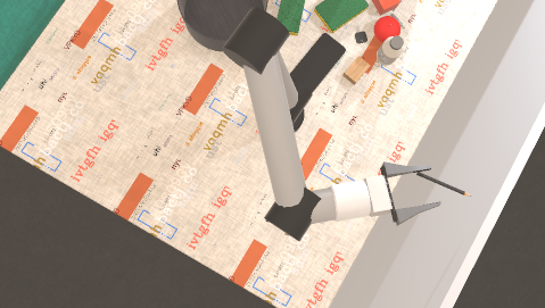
Looking at the block at (356, 71) and point (461, 78), the one further back is point (461, 78).
Measured point to point, the block at (356, 71) and the sponge at (291, 13) are 21cm apart.
Measured from the camera, the closer of point (316, 165) and point (364, 277) is point (316, 165).
The z-distance from the camera to the sponge at (291, 13) is 158cm.
From the viewpoint of this photo, point (447, 108) is 214cm away.
Measured point to point, the bottle at (390, 50) and point (314, 131) are 26cm apart.
distance from point (346, 186) to point (316, 165) is roughly 36cm
